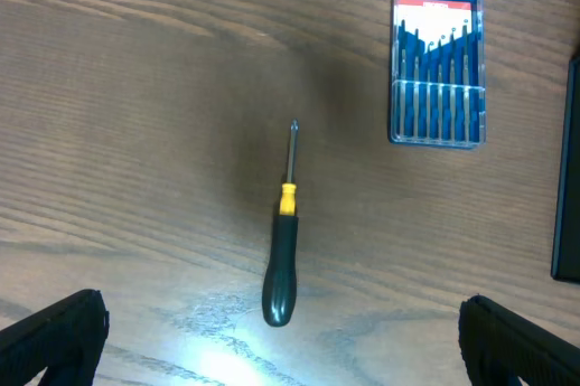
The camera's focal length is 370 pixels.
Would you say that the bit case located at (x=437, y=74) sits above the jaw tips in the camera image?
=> Yep.
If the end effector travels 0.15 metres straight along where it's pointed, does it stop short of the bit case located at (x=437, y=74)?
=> Yep.
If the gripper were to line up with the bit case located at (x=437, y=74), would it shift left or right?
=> right
